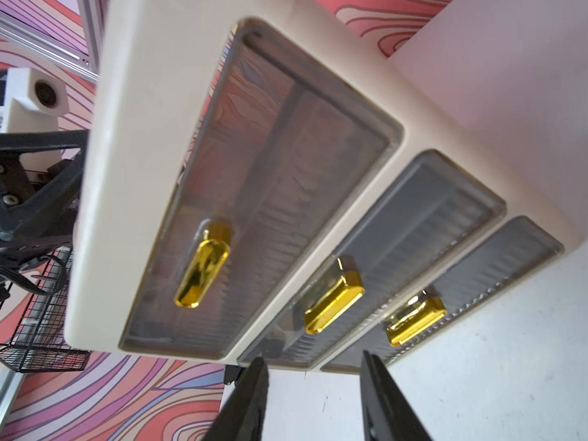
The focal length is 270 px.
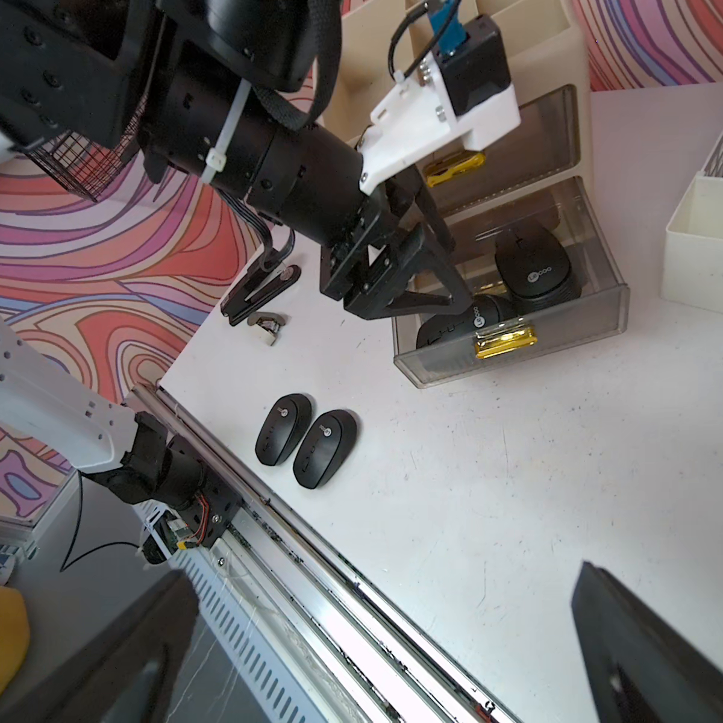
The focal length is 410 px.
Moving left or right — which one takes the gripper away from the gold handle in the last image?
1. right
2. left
2
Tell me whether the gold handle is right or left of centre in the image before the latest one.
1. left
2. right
1
